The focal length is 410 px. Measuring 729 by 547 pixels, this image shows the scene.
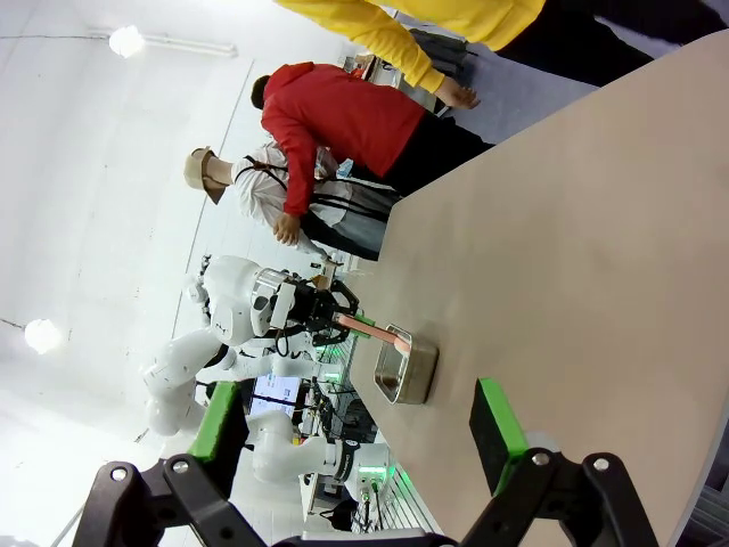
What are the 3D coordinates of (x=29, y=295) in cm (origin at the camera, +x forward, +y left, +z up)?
(378.4, 409.6, -19.7)

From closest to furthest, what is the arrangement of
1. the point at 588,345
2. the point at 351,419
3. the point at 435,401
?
the point at 588,345 < the point at 435,401 < the point at 351,419

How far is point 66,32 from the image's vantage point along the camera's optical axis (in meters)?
3.611

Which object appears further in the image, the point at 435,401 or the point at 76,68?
the point at 76,68

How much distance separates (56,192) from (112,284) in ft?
4.504

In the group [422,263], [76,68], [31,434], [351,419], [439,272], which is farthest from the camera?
[76,68]

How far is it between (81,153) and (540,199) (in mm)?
5216

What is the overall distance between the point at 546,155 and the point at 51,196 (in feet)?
17.368

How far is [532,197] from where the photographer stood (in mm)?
523

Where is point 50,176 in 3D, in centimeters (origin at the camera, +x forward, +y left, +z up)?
(382.0, 382.7, 124.9)

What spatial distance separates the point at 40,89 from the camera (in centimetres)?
364.6

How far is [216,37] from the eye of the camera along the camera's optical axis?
4132mm

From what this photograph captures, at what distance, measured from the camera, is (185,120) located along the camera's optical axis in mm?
4336

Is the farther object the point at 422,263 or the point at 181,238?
the point at 181,238

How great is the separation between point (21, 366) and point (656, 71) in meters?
5.893

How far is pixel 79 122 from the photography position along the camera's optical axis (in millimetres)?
3894

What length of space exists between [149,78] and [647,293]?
543.4cm

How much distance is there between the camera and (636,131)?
0.338 meters

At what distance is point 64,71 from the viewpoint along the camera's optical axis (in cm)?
373.9

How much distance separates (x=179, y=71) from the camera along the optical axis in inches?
167.82

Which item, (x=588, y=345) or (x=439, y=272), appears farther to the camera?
(x=439, y=272)

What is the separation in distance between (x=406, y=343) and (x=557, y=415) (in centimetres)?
36.3

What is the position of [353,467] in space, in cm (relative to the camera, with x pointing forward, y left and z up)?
(112.0, 4.0, -55.1)
